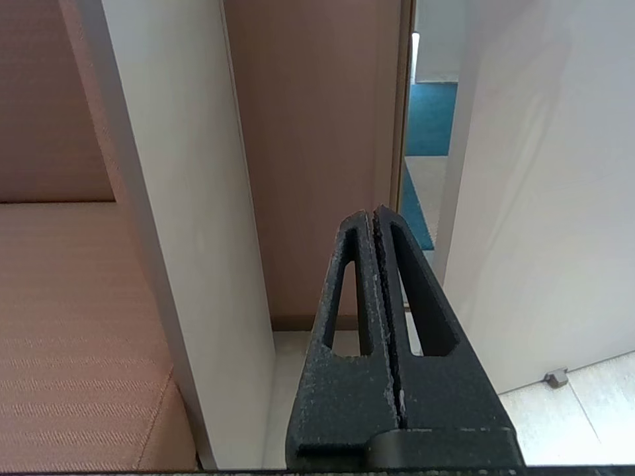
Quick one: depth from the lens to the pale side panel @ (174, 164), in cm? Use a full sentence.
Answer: The pale side panel @ (174, 164) has a depth from the camera of 44.7 centimetres.
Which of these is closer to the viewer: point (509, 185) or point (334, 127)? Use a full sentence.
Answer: Of point (509, 185) and point (334, 127), the shallower in depth is point (509, 185).
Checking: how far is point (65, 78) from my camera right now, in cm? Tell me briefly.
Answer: Along the camera's viewing axis, point (65, 78) is 69.3 centimetres out.
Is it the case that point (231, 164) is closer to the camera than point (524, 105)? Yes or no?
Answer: no
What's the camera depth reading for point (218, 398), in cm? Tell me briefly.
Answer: By my estimate, point (218, 398) is 56.9 centimetres from the camera.
